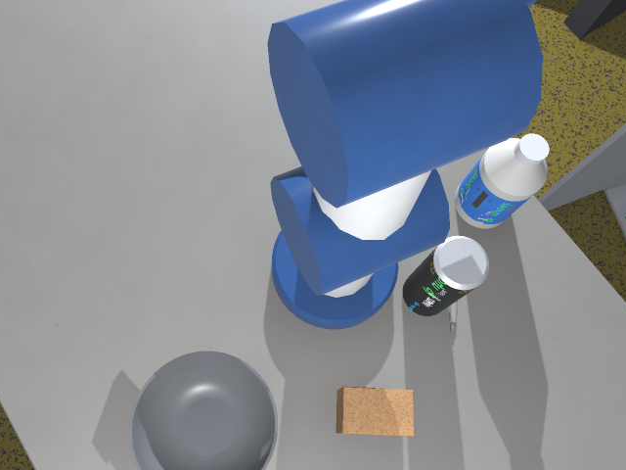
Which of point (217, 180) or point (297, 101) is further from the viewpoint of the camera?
point (217, 180)

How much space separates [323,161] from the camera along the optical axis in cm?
32.1

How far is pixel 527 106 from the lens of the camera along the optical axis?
0.312 meters

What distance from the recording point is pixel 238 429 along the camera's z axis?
0.596 metres

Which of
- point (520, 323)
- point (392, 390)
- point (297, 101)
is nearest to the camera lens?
point (297, 101)

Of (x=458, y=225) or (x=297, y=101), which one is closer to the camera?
(x=297, y=101)

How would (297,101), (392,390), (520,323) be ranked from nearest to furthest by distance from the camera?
1. (297,101)
2. (392,390)
3. (520,323)

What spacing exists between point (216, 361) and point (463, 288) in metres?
0.257

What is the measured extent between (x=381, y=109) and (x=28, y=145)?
55.3 cm

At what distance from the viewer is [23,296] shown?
62.5 cm

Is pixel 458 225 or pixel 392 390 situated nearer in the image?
pixel 392 390

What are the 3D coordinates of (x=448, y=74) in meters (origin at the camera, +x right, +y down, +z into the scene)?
(0.067, -0.079, 0.286)

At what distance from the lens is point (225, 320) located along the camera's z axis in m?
0.636

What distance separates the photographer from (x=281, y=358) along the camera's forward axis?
2.058 feet

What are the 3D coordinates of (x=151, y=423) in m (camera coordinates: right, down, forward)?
(-0.163, 0.189, 0.575)

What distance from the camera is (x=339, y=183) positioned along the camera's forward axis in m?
0.308

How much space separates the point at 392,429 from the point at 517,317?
21.2 centimetres

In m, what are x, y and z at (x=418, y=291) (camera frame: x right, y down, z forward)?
(0.110, 0.059, 0.603)

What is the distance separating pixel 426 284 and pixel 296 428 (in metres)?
0.204

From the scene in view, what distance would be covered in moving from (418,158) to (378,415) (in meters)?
0.337

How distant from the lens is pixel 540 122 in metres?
1.841

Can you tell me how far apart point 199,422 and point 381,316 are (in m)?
0.229

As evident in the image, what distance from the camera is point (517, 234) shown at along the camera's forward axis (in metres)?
0.701
